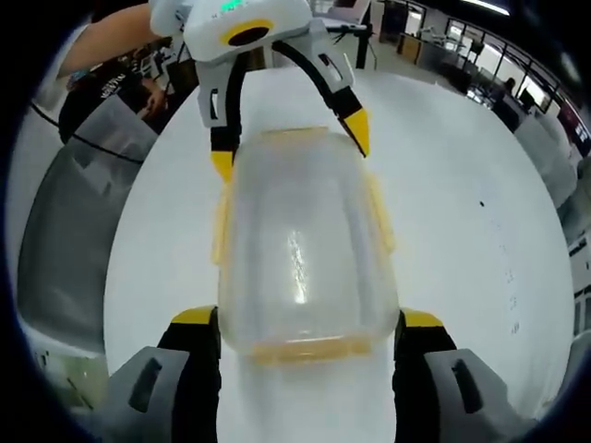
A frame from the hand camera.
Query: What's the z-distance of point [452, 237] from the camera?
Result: about 19.2 cm
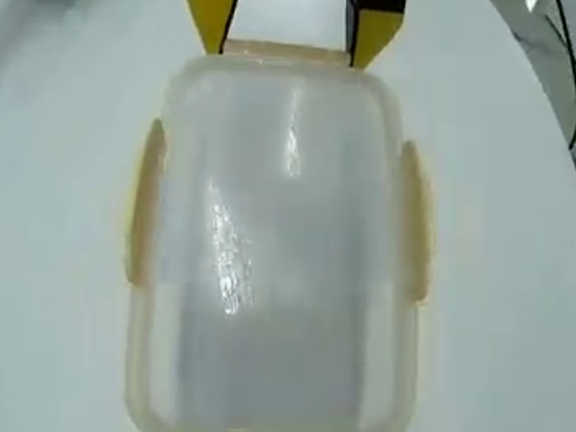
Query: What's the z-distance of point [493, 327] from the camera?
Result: about 20.3 cm
